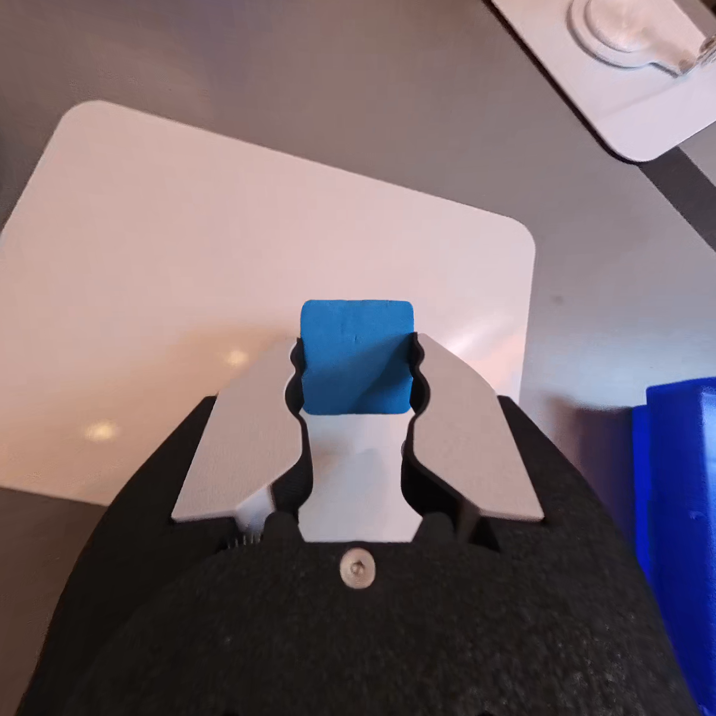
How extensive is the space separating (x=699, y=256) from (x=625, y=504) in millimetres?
198

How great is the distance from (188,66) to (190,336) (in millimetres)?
194

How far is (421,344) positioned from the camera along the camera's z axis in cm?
11.7

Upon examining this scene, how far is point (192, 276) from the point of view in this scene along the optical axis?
7.17 inches

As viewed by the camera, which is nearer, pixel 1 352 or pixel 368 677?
pixel 368 677

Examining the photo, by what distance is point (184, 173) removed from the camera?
0.19 meters

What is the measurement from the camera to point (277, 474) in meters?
0.07

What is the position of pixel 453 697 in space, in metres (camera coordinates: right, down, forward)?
(0.012, 0.043, 0.038)

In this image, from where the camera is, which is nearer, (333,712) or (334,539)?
(333,712)

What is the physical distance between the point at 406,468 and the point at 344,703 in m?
0.04

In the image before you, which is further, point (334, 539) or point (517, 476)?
point (334, 539)

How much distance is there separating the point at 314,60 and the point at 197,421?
27.6 cm

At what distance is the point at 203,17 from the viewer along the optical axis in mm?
218

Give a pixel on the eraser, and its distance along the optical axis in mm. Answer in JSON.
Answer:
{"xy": [356, 352], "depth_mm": 130}

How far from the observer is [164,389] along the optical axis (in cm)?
16.9

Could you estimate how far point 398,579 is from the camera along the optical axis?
0.05 metres

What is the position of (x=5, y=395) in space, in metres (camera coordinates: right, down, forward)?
(-0.187, 0.020, 0.159)

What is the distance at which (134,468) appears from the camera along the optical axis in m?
0.16
